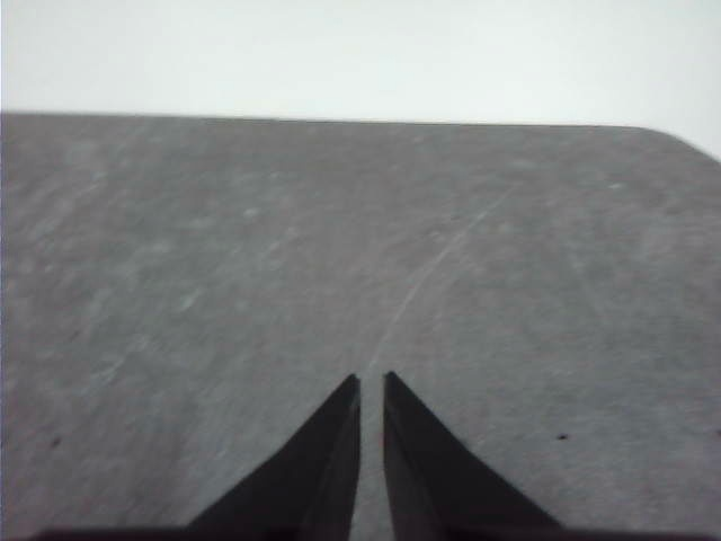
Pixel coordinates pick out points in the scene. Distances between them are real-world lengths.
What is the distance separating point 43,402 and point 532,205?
0.424 metres

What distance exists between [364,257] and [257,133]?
0.312 meters

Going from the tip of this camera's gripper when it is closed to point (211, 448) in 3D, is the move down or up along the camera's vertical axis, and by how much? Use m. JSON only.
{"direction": "down", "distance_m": 0.057}

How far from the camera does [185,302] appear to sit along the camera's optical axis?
0.339 metres

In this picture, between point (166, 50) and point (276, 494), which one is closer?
point (276, 494)

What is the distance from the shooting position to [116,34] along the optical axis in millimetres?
608

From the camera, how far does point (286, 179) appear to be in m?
0.518

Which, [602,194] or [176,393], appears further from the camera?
[602,194]

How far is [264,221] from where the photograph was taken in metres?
0.441

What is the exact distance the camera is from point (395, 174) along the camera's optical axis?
546 mm

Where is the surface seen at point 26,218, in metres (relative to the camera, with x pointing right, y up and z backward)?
(-0.282, 0.042, -0.420)

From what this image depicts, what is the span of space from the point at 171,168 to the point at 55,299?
0.226m

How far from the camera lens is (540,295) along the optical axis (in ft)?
1.212

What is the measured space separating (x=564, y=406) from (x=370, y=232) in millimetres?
215

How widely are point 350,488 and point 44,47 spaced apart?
28.02 inches

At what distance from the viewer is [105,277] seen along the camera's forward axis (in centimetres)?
35.7

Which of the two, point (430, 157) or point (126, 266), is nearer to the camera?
point (126, 266)

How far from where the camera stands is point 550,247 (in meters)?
0.430

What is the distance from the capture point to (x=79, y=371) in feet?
0.928

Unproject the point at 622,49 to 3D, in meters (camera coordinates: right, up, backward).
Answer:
(0.321, 0.279, -0.647)

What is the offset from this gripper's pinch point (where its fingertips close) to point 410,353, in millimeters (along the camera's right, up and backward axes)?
(24, -22, -188)

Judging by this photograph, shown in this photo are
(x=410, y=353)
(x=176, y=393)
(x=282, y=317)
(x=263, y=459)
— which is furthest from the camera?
(x=282, y=317)

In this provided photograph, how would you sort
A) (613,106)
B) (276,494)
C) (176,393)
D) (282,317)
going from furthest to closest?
1. (613,106)
2. (282,317)
3. (176,393)
4. (276,494)

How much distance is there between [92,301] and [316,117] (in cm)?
42.4

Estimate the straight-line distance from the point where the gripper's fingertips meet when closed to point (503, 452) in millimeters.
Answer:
159

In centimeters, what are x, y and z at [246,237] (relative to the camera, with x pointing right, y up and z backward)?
(-10.1, 2.6, -41.6)

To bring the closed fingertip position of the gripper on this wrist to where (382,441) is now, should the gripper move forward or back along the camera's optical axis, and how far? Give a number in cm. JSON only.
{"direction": "forward", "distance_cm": 13.3}
